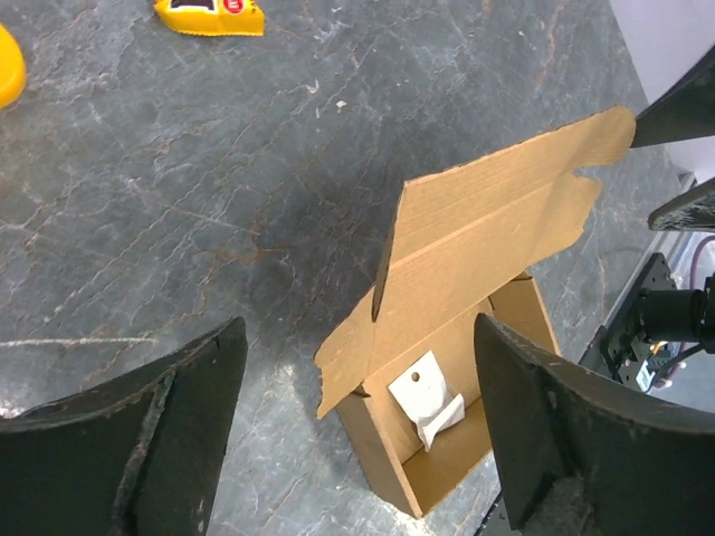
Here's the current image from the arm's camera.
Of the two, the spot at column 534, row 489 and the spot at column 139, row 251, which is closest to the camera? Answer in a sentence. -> Of the spot at column 534, row 489 and the spot at column 139, row 251, the camera is closer to the spot at column 534, row 489.
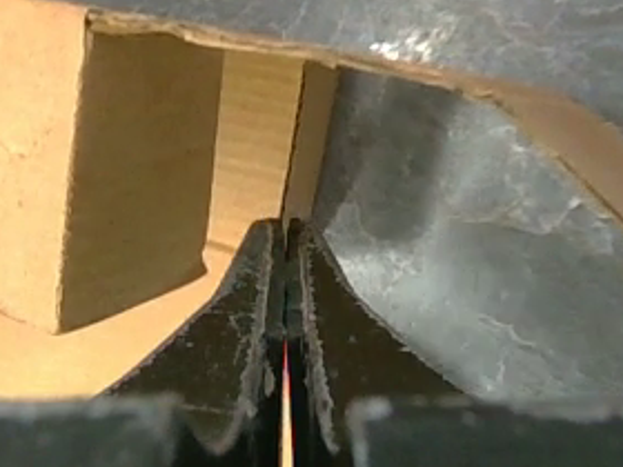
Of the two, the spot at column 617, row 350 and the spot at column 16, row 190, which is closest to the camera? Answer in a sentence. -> Of the spot at column 617, row 350 and the spot at column 16, row 190, the camera is closer to the spot at column 16, row 190.
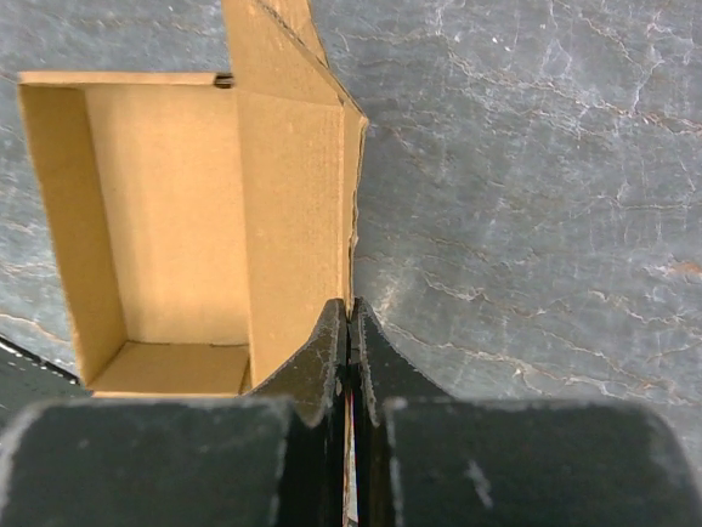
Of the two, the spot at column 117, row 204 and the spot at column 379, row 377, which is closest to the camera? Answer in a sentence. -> Of the spot at column 117, row 204 and the spot at column 379, row 377, the camera is closer to the spot at column 379, row 377.
